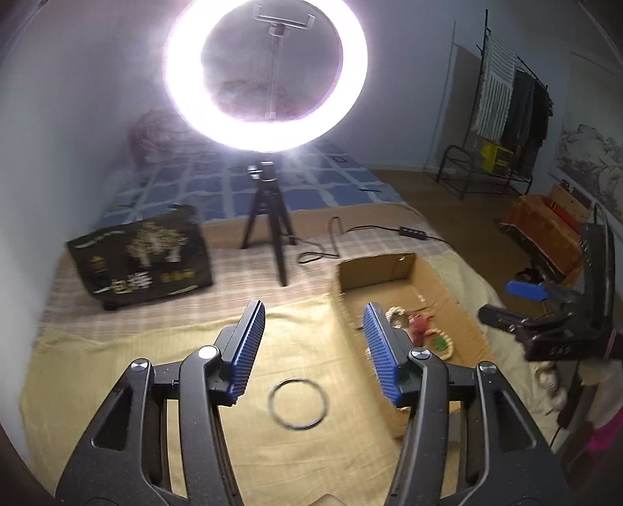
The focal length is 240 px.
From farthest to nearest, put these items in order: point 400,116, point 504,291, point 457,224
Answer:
1. point 400,116
2. point 457,224
3. point 504,291

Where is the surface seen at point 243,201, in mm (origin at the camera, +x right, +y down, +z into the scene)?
(-193, -126, 648)

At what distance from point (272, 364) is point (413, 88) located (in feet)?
6.757

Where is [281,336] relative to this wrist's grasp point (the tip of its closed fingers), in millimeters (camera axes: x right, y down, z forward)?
(-43, 93, 192)

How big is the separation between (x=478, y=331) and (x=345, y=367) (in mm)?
201

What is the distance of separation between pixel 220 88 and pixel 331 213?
418 mm

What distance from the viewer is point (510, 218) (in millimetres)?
1253

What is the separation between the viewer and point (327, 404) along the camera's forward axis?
0.250 metres

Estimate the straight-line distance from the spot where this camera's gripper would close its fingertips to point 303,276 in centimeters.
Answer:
29.5

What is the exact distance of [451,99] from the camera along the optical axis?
1.603 m

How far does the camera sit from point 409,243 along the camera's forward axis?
529 millimetres

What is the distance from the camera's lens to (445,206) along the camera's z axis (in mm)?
1518

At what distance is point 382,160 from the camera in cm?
188.8

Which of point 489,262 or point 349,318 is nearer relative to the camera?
point 349,318

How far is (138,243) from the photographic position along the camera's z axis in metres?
0.284

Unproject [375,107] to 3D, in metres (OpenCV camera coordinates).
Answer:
(0.481, -1.048, 1.562)

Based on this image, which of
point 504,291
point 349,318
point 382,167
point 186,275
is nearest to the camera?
point 349,318

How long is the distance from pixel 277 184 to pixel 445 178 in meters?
2.098

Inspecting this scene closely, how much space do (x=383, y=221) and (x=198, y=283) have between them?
1.489 ft

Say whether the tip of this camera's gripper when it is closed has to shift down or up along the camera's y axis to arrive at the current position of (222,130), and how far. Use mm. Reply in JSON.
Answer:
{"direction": "up", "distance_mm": 180}

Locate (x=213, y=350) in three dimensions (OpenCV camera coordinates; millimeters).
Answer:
(-36, 38, 76)

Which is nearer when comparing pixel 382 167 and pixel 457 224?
pixel 457 224

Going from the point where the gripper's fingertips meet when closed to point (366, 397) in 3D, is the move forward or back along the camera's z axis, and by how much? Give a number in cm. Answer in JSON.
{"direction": "forward", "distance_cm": 12.7}

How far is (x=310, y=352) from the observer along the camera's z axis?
1.009 ft

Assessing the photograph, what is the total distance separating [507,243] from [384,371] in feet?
5.609

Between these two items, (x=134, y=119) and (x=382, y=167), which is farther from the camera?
(x=382, y=167)

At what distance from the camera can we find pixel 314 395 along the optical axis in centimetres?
25.9
